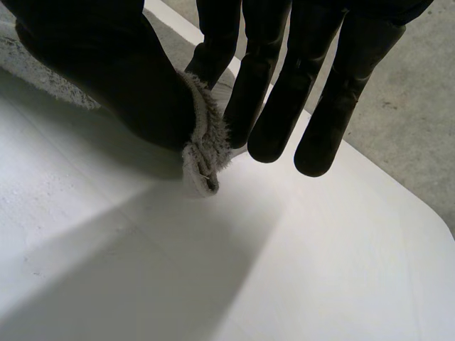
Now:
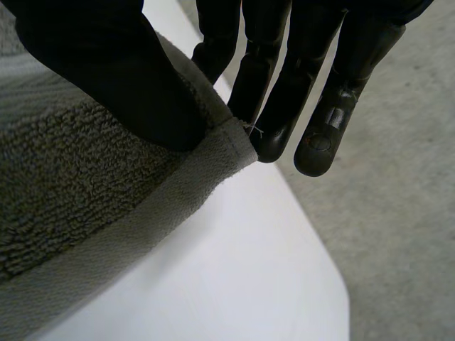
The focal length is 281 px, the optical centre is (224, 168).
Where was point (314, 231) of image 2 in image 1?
[389, 175]
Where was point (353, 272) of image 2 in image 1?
[442, 200]
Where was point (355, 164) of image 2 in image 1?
[405, 102]
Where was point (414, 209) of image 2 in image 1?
out of view
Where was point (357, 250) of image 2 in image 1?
[437, 178]
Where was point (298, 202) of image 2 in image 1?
[364, 155]
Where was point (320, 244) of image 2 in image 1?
[399, 184]
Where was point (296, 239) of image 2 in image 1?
[376, 182]
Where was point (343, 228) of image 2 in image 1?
[416, 163]
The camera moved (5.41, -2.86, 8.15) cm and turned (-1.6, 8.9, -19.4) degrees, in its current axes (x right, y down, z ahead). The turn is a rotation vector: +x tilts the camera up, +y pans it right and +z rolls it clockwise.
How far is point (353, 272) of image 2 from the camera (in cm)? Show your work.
In image 1: (442, 200)
Lens distortion: small
Corrected for the turn = (442, 200) rotated by (1.6, -8.9, 19.4) degrees = (360, 246)
Parallax in y = 246 − 272 = -26 px
Pixels from centre = 246 − 168 = 78 px
Depth = (focal length × move down − pixels from centre × move ahead) / parallax = (281 × (-2.86) − 78 × 8.15) / (-26) = (-803.66 − 635.7) / (-26) = -1439.36 / (-26) = 55.4 cm
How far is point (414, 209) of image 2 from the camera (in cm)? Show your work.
In image 1: out of view, so can't triangulate
Estimated depth ≈ 49.3 cm
